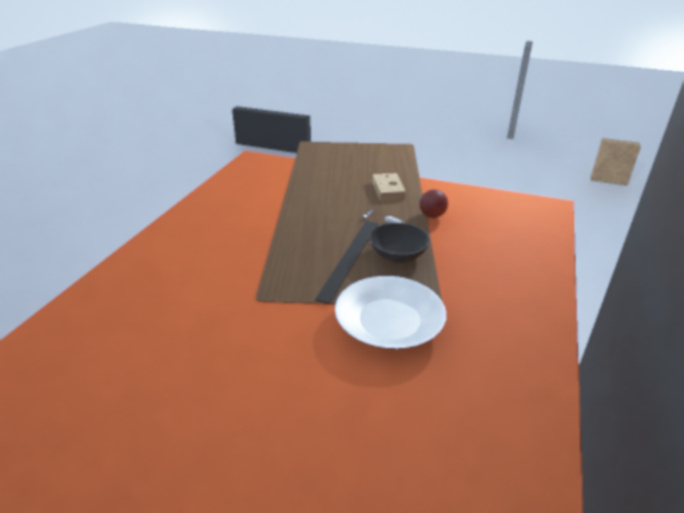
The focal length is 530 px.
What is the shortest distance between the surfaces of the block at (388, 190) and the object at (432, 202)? about 0.06 m
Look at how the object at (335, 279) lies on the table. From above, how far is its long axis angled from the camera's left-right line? about 70 degrees
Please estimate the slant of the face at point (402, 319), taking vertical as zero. about 90 degrees
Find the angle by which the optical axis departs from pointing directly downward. about 56 degrees
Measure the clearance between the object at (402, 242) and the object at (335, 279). about 0.02 m
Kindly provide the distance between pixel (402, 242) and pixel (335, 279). about 0.16 m
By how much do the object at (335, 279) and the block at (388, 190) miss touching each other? about 0.09 m
